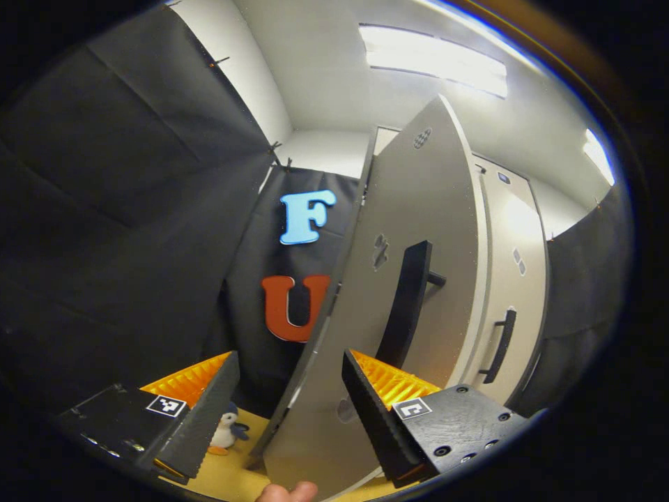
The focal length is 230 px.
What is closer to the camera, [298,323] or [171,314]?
[171,314]

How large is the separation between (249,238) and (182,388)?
0.925 meters

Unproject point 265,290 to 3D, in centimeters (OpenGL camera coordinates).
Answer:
(-27.5, -18.0, -86.1)

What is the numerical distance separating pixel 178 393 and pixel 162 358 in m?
0.782

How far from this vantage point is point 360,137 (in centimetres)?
188.2

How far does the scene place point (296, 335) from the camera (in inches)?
32.24

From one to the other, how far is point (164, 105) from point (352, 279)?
68.2cm

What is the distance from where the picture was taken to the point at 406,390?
87 mm

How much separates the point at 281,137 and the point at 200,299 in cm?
177.0

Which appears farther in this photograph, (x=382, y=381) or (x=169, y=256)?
(x=169, y=256)

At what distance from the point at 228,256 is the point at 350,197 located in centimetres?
64.8

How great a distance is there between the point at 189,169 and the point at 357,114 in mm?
1700

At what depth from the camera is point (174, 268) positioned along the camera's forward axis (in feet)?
1.929

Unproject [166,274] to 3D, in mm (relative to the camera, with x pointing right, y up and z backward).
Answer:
(-519, -82, -557)

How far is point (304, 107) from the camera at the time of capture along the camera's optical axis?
5.475 ft

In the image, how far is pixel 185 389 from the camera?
7.1cm

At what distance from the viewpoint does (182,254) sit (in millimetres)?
619

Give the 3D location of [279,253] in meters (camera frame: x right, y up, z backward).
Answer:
(-0.226, -0.011, -0.918)

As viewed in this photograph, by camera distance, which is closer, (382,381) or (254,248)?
(382,381)

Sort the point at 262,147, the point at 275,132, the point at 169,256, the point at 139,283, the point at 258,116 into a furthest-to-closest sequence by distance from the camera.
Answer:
1. the point at 275,132
2. the point at 258,116
3. the point at 262,147
4. the point at 169,256
5. the point at 139,283

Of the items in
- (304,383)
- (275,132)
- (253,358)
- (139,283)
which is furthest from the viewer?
(275,132)

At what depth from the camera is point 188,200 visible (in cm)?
61.3

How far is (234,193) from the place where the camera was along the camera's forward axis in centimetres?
85.9
